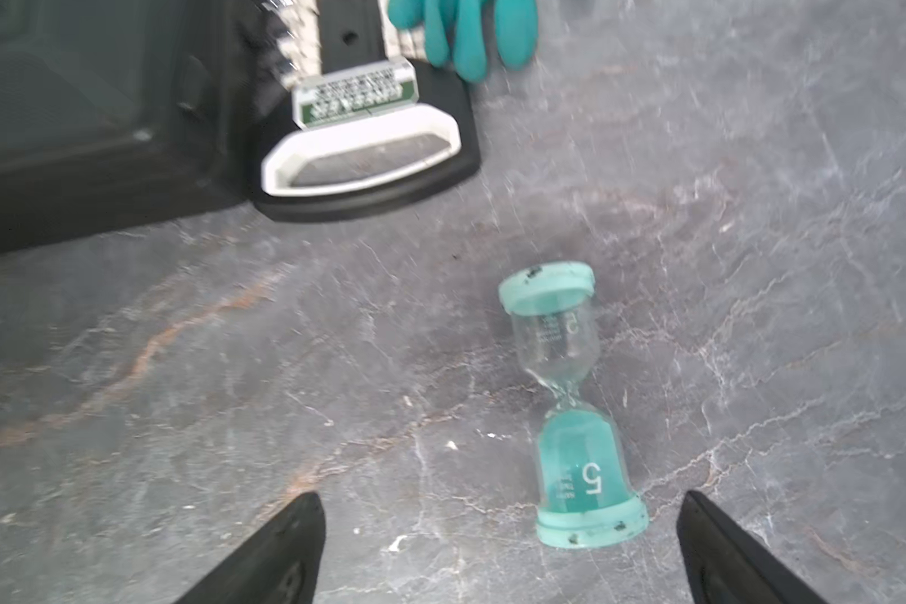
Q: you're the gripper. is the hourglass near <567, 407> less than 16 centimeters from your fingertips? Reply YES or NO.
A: YES
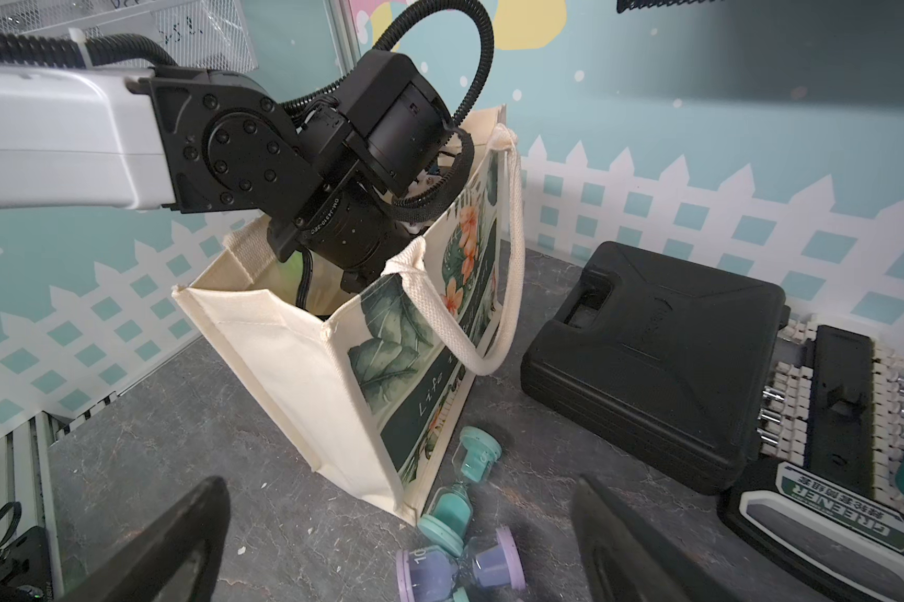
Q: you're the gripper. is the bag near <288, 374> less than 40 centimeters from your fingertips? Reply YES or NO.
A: YES
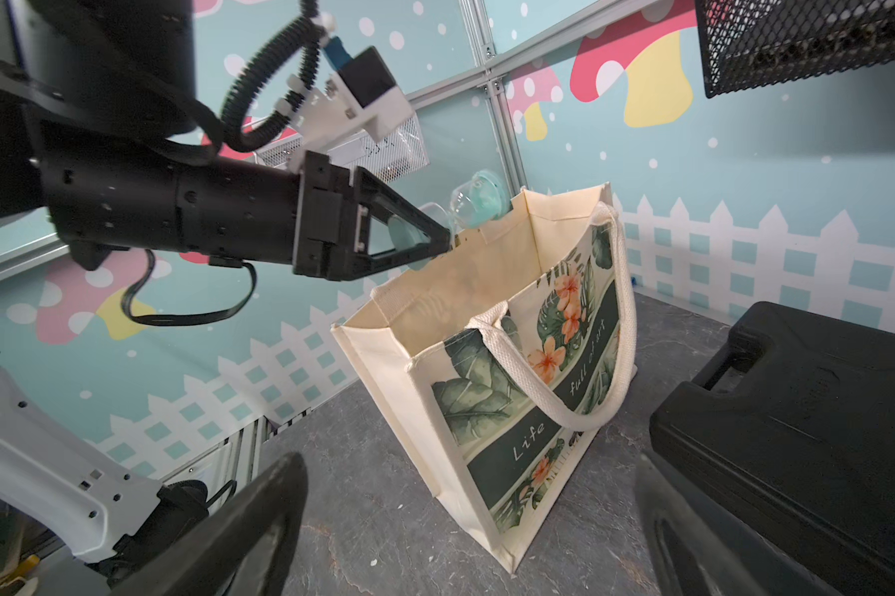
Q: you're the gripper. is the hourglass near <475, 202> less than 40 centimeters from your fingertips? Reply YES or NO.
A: YES
